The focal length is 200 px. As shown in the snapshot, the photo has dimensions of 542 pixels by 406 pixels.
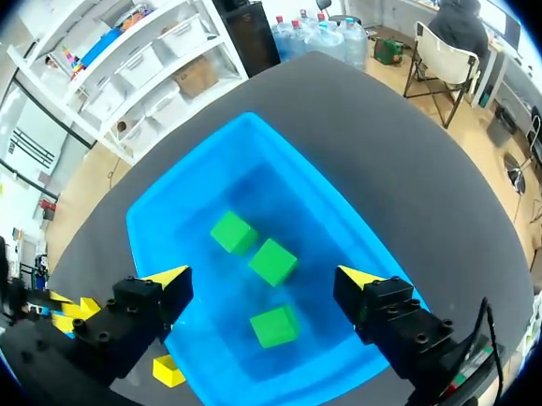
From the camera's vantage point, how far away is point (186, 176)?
18.1 centimetres

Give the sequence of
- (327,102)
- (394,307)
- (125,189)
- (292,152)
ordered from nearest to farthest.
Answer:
(394,307)
(292,152)
(327,102)
(125,189)

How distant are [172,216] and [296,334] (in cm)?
17.5

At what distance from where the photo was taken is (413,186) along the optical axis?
0.174 metres

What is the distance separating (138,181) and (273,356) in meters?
0.341

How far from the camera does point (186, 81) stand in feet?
3.821

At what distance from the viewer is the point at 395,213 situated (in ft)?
0.560

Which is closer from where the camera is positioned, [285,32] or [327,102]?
[327,102]

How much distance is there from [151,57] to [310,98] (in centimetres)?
119.0

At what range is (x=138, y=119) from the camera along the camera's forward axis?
1.070 metres

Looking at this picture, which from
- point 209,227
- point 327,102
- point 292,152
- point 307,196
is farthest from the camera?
point 327,102

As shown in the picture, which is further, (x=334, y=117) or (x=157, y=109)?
(x=157, y=109)

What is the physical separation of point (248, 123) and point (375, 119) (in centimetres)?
16.7

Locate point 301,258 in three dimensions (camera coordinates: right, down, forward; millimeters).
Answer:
(29, 52, 177)

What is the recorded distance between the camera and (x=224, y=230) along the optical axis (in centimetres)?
17.5

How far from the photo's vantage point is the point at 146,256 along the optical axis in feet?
0.537

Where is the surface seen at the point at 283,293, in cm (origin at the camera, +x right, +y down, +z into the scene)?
(1.1, 8.4, 17.0)

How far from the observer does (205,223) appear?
218 millimetres

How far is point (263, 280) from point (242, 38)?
1.522 m

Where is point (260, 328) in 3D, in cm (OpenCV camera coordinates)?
(-0.8, 9.9, 13.3)

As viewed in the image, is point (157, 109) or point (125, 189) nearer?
point (125, 189)

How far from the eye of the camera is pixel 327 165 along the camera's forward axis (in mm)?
211

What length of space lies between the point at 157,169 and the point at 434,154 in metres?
0.409
